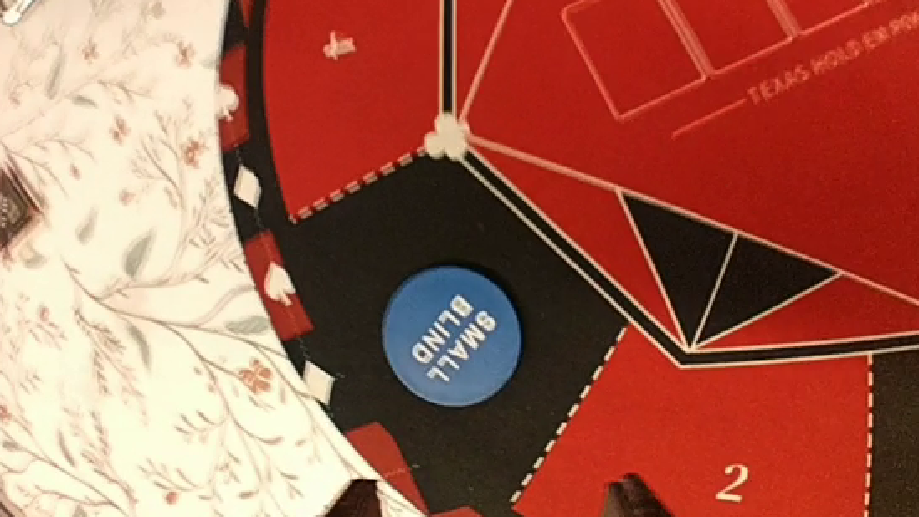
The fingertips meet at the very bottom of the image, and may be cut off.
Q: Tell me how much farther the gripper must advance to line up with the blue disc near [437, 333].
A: 95 millimetres.
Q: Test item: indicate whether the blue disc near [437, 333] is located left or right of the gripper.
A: Left.
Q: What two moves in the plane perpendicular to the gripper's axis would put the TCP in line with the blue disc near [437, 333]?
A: Left by 18 millimetres, then down by 33 millimetres.
